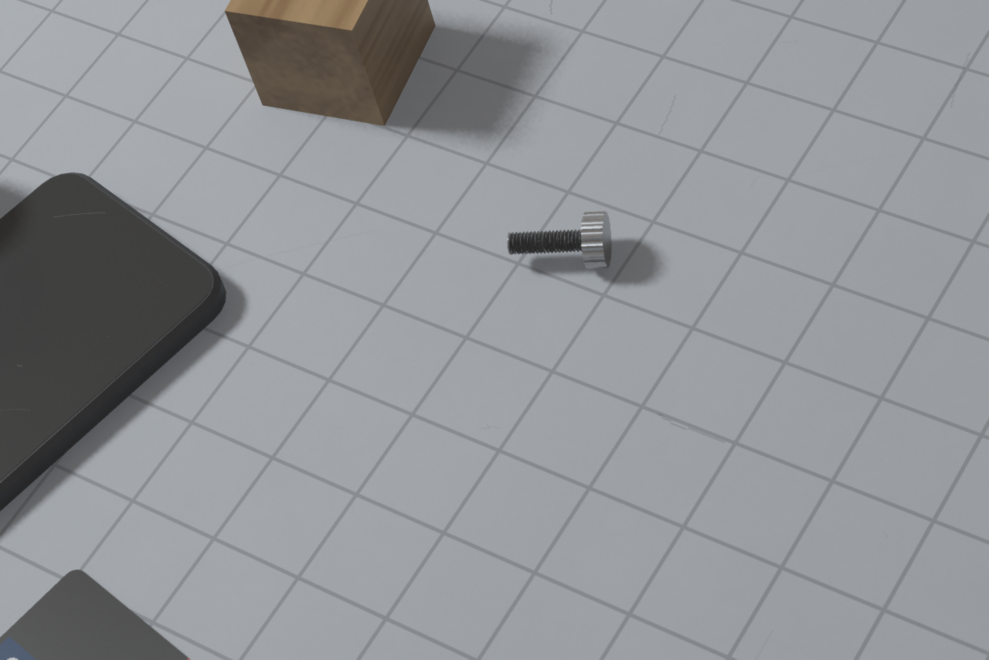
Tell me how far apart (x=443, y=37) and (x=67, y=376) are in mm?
146

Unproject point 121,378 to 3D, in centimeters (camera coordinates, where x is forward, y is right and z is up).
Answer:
(59.6, -9.5, -1.2)

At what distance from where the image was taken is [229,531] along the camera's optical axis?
0.571 meters

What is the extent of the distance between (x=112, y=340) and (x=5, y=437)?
3.7cm

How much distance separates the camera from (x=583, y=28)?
0.649 m

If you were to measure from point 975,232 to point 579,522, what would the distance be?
0.125 meters

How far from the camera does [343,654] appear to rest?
21.43 inches

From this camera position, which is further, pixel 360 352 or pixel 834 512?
pixel 360 352

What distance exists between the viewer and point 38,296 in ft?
2.026

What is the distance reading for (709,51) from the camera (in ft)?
2.083

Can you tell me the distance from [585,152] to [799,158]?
0.057 m

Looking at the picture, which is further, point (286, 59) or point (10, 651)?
point (286, 59)

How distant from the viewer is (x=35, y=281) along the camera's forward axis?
62.1 centimetres

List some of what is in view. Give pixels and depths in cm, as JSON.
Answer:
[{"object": "block", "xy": [331, 52], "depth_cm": 62.3}]

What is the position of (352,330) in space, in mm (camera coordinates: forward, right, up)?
(601, -36, 0)

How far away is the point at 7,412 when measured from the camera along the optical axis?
1.955ft

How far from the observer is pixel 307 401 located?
1.937 ft

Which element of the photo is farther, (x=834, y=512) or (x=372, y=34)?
(x=372, y=34)
